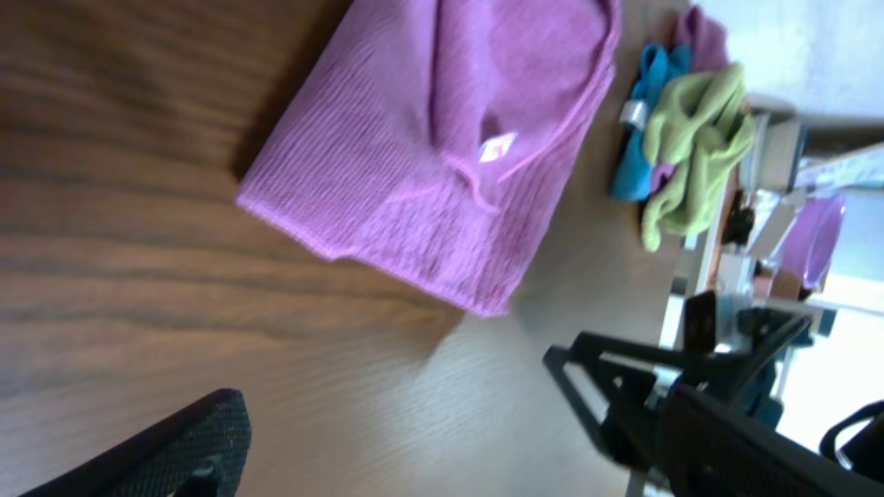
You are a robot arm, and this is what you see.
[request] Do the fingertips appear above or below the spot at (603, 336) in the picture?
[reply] below
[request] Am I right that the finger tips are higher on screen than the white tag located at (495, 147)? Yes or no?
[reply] no
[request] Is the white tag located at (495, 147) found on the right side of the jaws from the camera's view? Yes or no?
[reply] yes
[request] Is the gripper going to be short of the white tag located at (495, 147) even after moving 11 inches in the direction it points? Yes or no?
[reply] no
